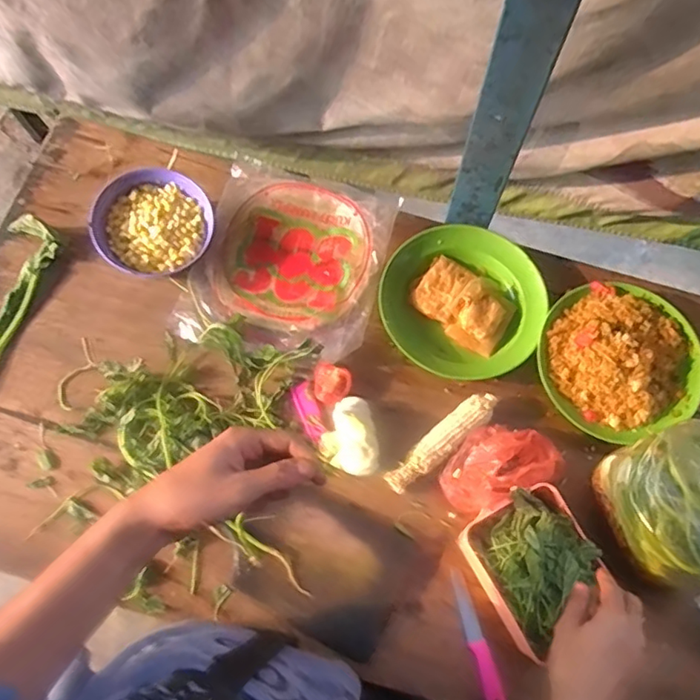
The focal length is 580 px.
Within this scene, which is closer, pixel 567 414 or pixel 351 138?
pixel 567 414

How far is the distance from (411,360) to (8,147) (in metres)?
1.768

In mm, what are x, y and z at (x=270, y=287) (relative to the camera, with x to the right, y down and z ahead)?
(-105, -79, 789)

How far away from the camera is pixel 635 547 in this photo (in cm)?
62.5

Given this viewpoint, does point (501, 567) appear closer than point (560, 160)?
Yes

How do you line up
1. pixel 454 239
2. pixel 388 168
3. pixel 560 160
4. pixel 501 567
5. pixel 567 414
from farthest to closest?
pixel 388 168 → pixel 560 160 → pixel 454 239 → pixel 567 414 → pixel 501 567

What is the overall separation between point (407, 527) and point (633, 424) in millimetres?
319

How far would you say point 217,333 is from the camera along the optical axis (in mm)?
746

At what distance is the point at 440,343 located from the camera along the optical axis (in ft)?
2.548

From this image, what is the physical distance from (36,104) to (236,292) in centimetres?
67.8

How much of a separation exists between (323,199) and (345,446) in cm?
35.7

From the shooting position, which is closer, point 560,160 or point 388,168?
point 560,160

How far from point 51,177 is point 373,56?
47.5 cm

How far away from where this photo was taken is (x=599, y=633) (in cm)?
47.1

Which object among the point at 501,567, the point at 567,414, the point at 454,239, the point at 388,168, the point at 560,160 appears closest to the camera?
the point at 501,567

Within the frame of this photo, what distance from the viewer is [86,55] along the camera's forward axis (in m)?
0.886

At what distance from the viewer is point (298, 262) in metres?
0.802

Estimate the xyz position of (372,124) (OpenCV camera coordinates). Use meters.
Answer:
(0.037, -0.342, 0.944)

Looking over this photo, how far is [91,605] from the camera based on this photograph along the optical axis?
37.9 cm

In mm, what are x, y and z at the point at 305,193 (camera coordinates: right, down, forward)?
(-61, -212, 840)

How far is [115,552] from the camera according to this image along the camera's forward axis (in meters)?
0.381

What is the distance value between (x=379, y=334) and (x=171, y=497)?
426mm

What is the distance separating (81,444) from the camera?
70.3 cm
